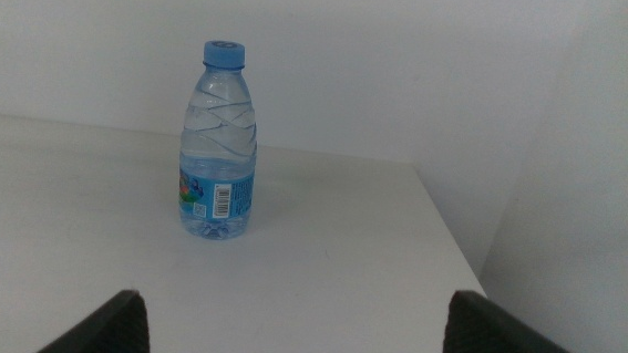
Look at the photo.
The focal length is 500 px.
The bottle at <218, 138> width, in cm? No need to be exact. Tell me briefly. The width across the bottle at <218, 138> works out to 6 centimeters.
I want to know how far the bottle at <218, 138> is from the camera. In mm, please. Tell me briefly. From where the picture was taken, the bottle at <218, 138> is about 415 millimeters away.
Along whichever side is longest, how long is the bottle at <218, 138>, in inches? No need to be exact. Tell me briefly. Judging from the image, the bottle at <218, 138> is about 7 inches long.
